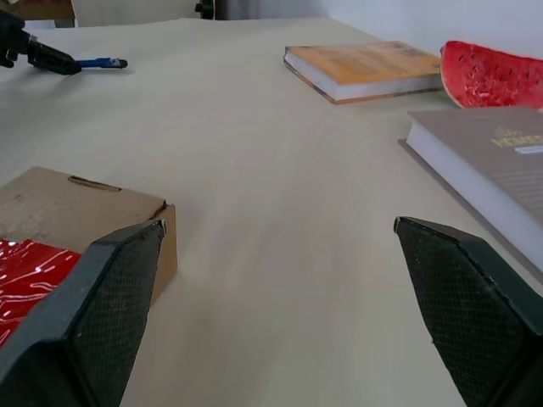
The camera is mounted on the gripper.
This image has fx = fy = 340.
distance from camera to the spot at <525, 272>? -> It's 22.6 centimetres away.
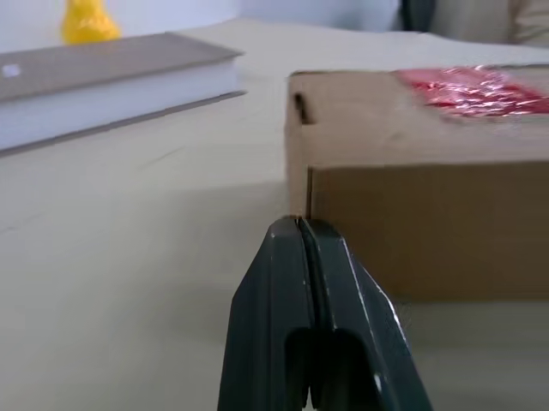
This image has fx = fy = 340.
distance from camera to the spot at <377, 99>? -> It's 14.0 centimetres away.
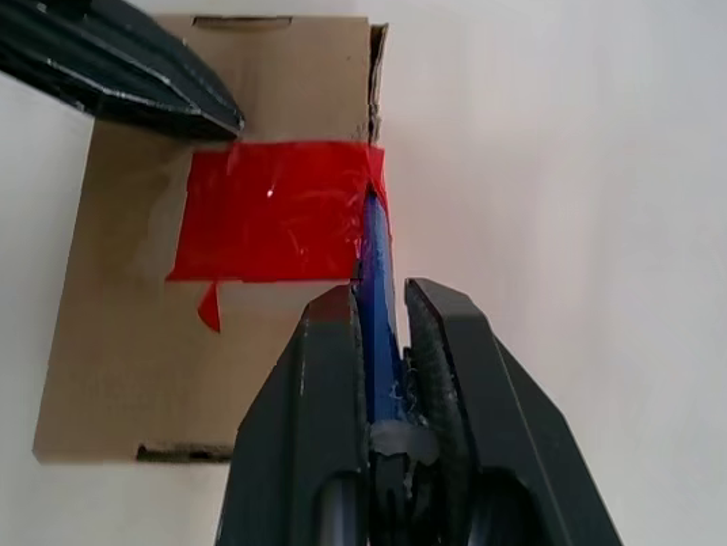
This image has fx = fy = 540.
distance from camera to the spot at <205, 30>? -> It's 16.3 centimetres away.
